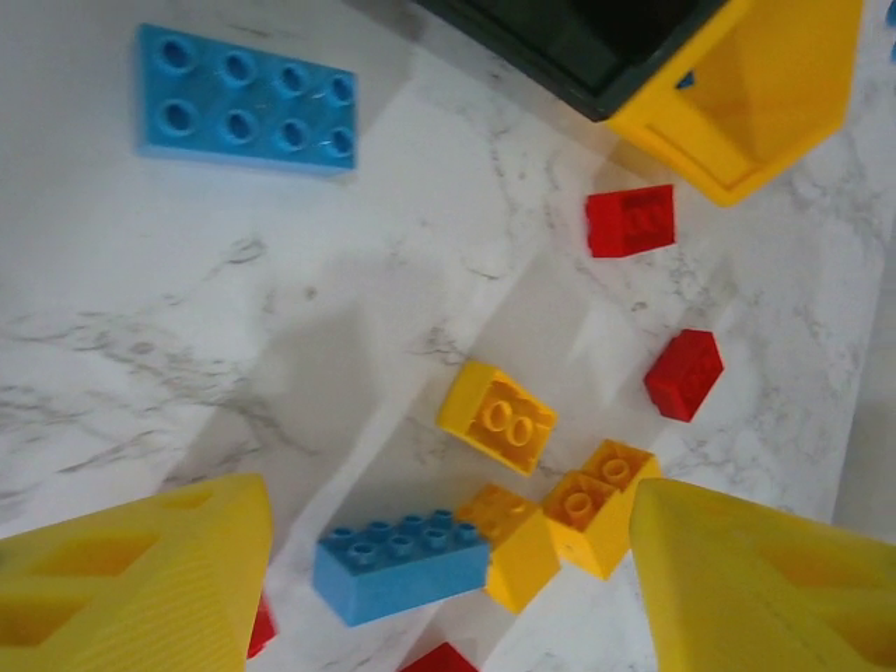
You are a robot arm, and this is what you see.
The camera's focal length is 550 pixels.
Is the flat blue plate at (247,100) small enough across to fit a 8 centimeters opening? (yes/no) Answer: yes
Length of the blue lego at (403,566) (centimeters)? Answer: 6.9
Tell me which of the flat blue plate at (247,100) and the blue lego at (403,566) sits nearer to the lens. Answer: flat blue plate
